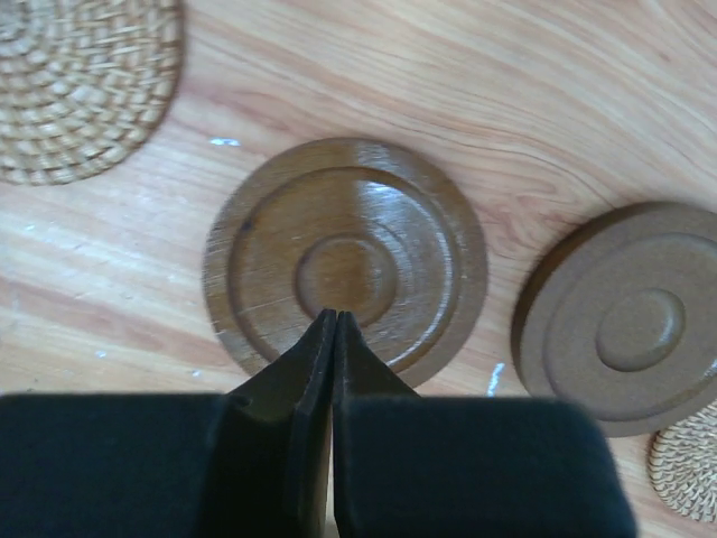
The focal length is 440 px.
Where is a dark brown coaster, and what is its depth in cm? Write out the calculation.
Location: (352, 224)
Edges: (207, 249), (487, 269)
Apparent size = sqrt((487 - 207)^2 + (269 - 249)^2) = 281 px
True size ≈ 10.8 cm
Distance from the camera = focal length * true size / apparent size = 440 * 10.8 / 281 = 16.9 cm
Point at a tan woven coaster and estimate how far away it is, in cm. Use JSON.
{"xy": [91, 67], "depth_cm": 14.0}
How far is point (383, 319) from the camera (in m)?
0.17
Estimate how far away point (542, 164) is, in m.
0.17
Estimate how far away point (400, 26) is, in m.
0.15
